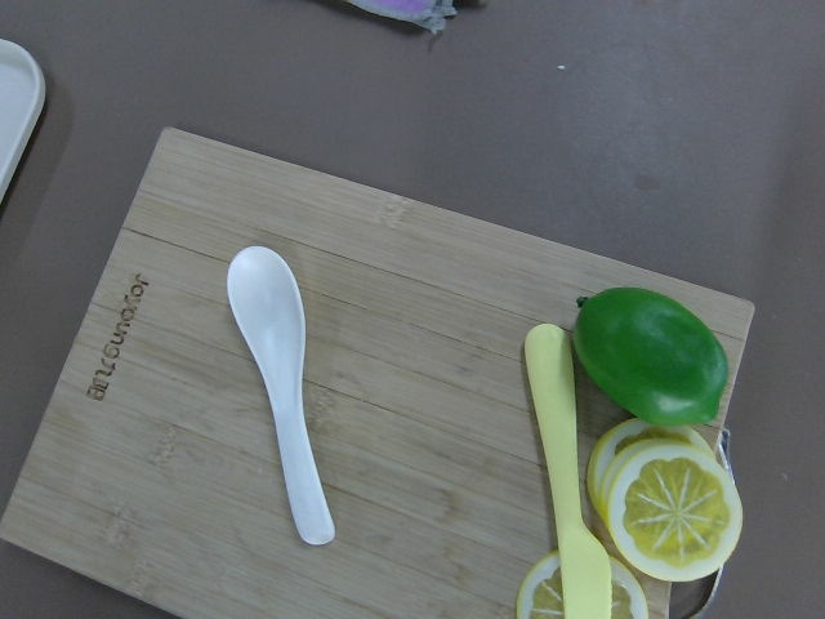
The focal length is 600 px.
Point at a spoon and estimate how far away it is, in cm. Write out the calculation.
Position in the image: (264, 297)
Opposite edges: (250, 248), (334, 534)
Size in pixels = √((334 - 250)² + (534 - 248)²) = 298 px
True size ≈ 14.6 cm
Distance from the camera = focal length × true size / size in pixels = 600 × 14.6 / 298 = 29.4 cm
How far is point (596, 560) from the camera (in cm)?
27.2
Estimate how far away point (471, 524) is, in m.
0.288
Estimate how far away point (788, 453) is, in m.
0.294
